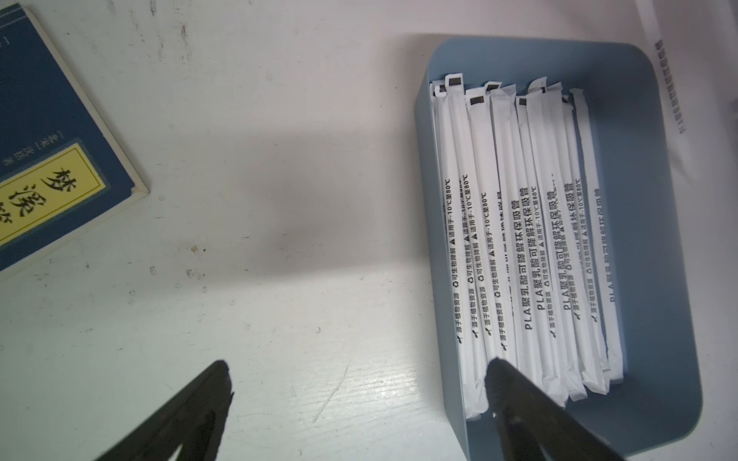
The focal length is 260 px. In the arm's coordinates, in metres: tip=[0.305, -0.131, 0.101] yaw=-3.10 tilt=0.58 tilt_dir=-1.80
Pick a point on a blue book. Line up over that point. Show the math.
Blue book: at (70, 179)
Going straight down, the gripper lands at: (343, 314)
Error right in the image ≈ -0.165 m
Error up in the image ≈ 0.083 m
Image right, in the arm's axes = (cos(yaw), sin(yaw)) = (cos(-3.10), sin(-3.10)) = (-0.999, -0.042)
Image up, in the arm's axes = (-sin(yaw), cos(yaw)) = (0.042, -0.999)
Move = error right × image right + error up × image up = -0.165 × (-0.999, -0.042) + 0.083 × (0.042, -0.999) = (0.168, -0.076) m
Target = tip + move = (0.305, -0.131) + (0.168, -0.076) = (0.473, -0.207) m
Length of the move = √(0.168² + (-0.076)²) = 0.184 m
Lined up before the move (within 0.02 m)? 0.184 ≥ 0.02, so no
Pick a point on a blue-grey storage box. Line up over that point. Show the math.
Blue-grey storage box: at (647, 413)
Going straight down, the gripper lands at: (343, 314)
Error right in the image ≈ 0.231 m
Error up in the image ≈ -0.076 m
Image right, in the arm's axes = (cos(yaw), sin(yaw)) = (cos(-3.10), sin(-3.10)) = (-0.999, -0.042)
Image up, in the arm's axes = (-sin(yaw), cos(yaw)) = (0.042, -0.999)
Move = error right × image right + error up × image up = 0.231 × (-0.999, -0.042) + (-0.076) × (0.042, -0.999) = (-0.234, 0.066) m
Target = tip + move = (0.305, -0.131) + (-0.234, 0.066) = (0.071, -0.065) m
Length of the move = √((-0.234)² + 0.066²) = 0.243 m
Lined up before the move (within 0.02 m)? 0.243 ≥ 0.02, so no
